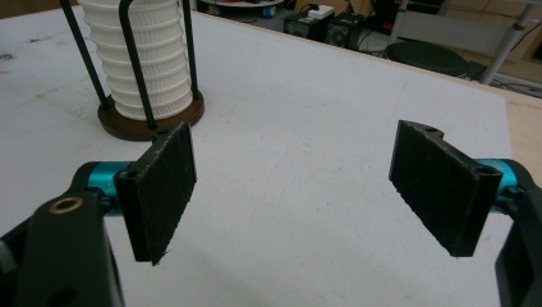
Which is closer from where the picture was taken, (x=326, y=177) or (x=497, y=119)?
(x=326, y=177)

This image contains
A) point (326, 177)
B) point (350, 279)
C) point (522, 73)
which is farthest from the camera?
point (522, 73)

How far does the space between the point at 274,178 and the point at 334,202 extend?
53 mm

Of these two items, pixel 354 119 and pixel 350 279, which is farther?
pixel 354 119

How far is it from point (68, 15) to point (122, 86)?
2.59 inches

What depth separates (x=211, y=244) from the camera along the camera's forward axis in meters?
0.188

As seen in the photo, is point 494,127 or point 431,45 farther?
point 431,45

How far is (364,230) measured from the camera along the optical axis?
0.666ft

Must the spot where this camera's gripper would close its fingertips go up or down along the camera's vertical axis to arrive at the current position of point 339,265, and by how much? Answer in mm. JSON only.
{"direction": "down", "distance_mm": 67}

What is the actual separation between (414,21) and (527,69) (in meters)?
1.016

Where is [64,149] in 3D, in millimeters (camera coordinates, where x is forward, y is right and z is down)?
(252, -188, -4)

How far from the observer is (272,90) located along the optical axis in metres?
0.356

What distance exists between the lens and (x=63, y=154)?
0.246 metres

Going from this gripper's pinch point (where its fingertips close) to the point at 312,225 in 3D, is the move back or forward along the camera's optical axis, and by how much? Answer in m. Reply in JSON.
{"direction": "forward", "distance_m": 0.092}

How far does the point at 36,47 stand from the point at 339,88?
45.3 centimetres

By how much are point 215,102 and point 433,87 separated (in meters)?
0.301

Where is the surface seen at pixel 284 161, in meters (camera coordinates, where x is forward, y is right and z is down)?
(0.254, 0.012, 0.008)

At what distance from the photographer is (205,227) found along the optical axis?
7.79 inches

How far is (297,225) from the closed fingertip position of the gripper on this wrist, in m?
0.103

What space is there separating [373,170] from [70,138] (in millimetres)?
285

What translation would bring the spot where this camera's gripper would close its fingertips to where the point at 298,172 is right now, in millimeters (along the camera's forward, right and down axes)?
(133, 15, 10)

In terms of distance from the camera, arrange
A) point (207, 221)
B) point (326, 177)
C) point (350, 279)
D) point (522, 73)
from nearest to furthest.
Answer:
1. point (350, 279)
2. point (207, 221)
3. point (326, 177)
4. point (522, 73)

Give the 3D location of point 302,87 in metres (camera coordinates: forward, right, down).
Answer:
(0.366, 0.041, -0.086)

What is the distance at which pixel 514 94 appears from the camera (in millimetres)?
396

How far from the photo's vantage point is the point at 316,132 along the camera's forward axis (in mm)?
292

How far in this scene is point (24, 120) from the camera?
28.0 centimetres

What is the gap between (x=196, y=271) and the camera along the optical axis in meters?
0.173
